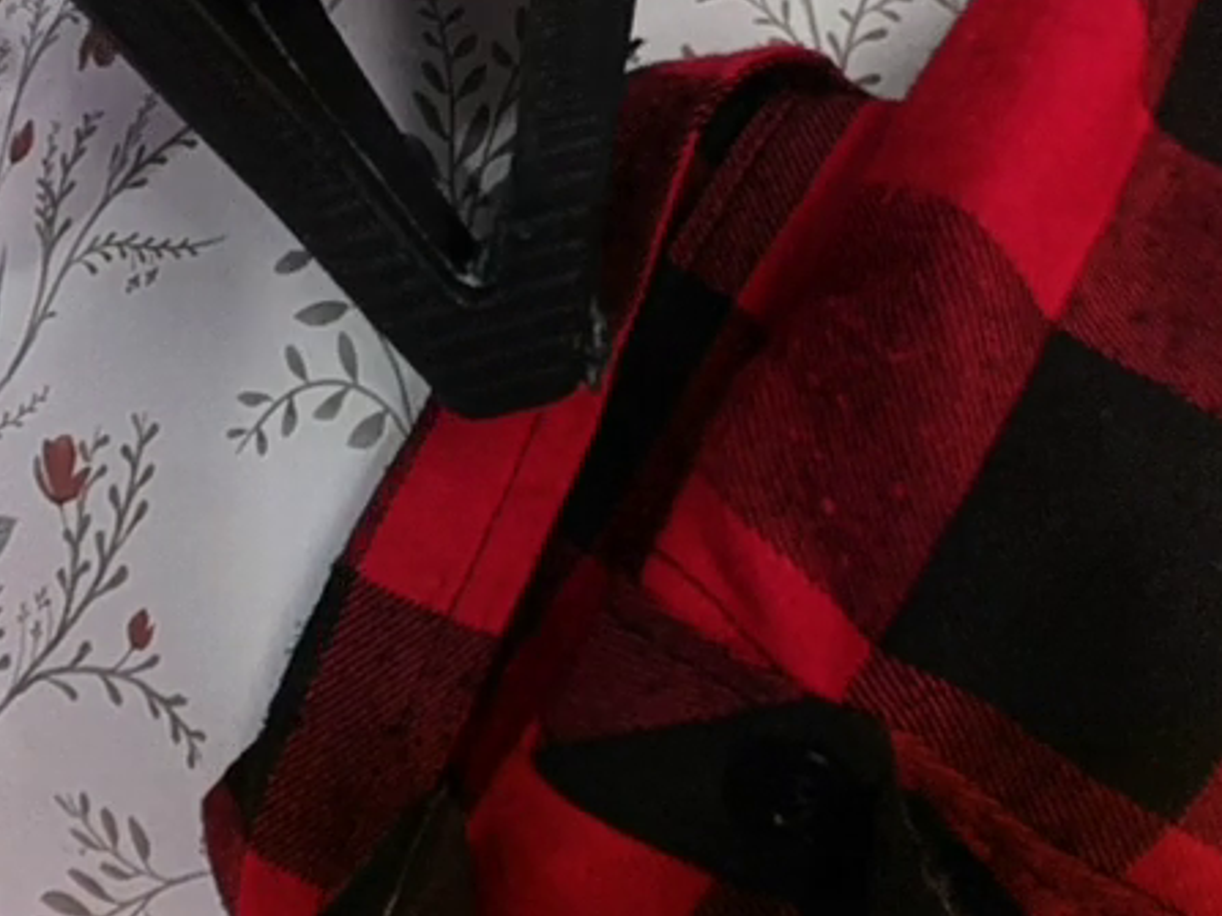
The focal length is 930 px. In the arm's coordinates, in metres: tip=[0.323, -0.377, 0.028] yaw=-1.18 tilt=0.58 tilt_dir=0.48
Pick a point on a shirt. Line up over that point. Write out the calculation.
Shirt: pixel (1111, 348)
Going straight down, the gripper lands at: (668, 834)
Error right in the image ≈ 0.045 m
Error up in the image ≈ 0.051 m
Image right, in the arm's axes = (cos(yaw), sin(yaw)) = (cos(-1.18), sin(-1.18)) = (0.381, -0.925)
Image up, in the arm's axes = (-sin(yaw), cos(yaw)) = (0.925, 0.381)
Move = error right × image right + error up × image up = 0.045 × (0.381, -0.925) + 0.051 × (0.925, 0.381) = (0.064, -0.022) m
New position = tip + move = (0.323, -0.377) + (0.064, -0.022) = (0.387, -0.399) m
Distance to move = √(0.064² + (-0.022)²) = 0.068 m
Lined up before the move (within 0.02 m)? 0.068 ≥ 0.02, so no
